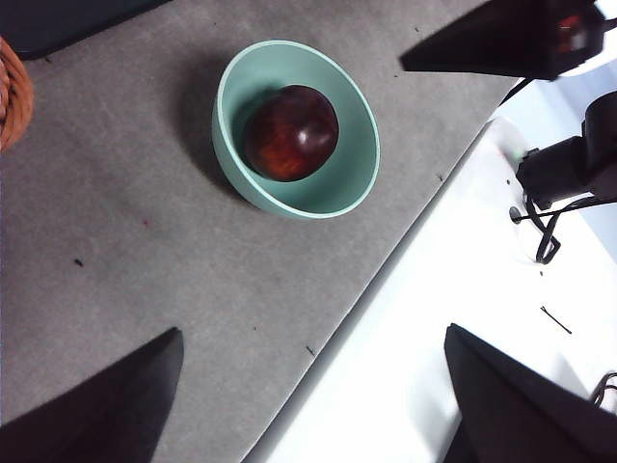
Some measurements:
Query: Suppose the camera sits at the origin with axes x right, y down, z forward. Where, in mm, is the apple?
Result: -16, -60, 281
